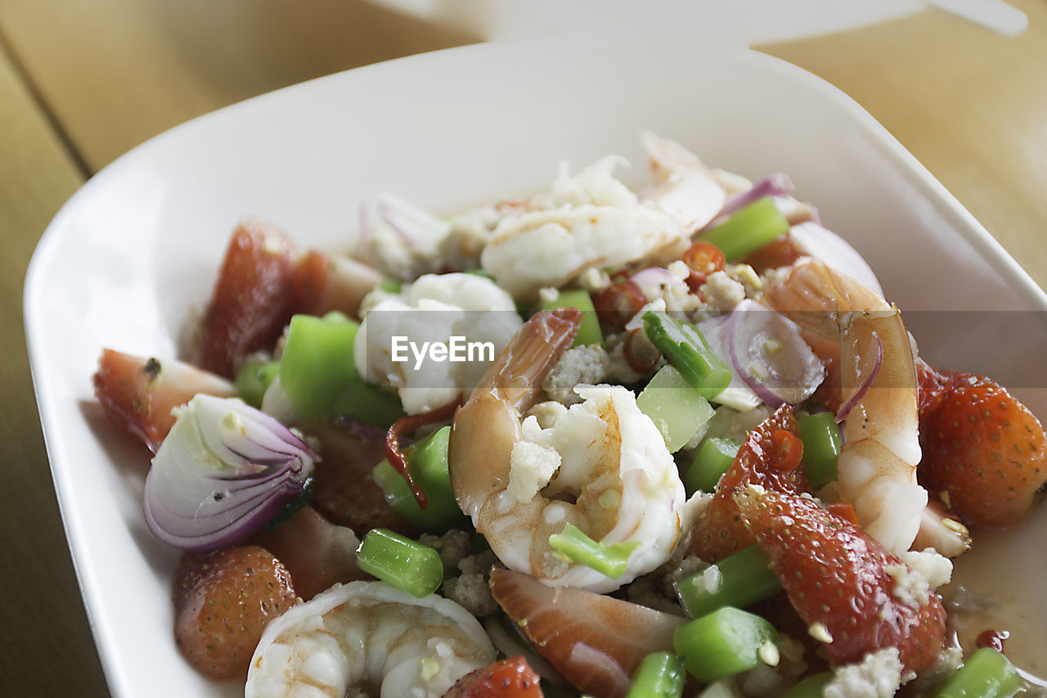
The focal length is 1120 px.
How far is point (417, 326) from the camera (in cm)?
21.7
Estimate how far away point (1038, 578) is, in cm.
19.8
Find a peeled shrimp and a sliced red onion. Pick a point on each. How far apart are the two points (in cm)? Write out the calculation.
Peeled shrimp: at (875, 410), depth: about 19.5 cm
Sliced red onion: at (223, 475), depth: about 20.8 cm
Difference in the image plane: about 11.7 cm
Depth difference = 20.8 - 19.5 = 1.3 cm
Total distance = sqrt(difference in the image plane^2 + depth difference^2) = sqrt(11.7^2 + 1.3^2) = 11.8 cm
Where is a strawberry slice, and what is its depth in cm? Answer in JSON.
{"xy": [843, 579], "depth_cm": 17.3}
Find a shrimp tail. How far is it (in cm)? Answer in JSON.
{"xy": [532, 355], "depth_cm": 20.4}
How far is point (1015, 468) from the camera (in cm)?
20.1
